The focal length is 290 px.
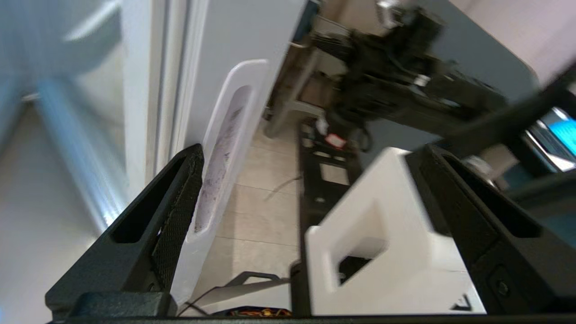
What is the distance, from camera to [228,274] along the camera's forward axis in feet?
4.825

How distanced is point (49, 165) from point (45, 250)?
0.404 feet

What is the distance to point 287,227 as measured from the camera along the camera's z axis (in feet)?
6.019

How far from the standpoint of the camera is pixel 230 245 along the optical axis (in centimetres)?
159.5

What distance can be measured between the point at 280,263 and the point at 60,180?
139.3cm

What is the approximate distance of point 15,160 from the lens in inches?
14.67

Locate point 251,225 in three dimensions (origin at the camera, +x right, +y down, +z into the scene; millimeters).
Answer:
(-211, 352, 1744)

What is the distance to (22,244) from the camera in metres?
0.323

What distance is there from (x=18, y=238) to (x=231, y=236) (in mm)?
1348

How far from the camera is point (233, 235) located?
164.6cm

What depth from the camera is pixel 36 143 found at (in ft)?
1.306

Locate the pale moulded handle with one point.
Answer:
[225, 148]

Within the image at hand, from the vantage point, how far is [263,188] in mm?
1980

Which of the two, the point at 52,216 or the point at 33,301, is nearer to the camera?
the point at 33,301

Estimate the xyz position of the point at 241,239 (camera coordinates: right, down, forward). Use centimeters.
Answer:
(-25.8, 41.5, 164.9)

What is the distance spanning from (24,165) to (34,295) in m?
0.173
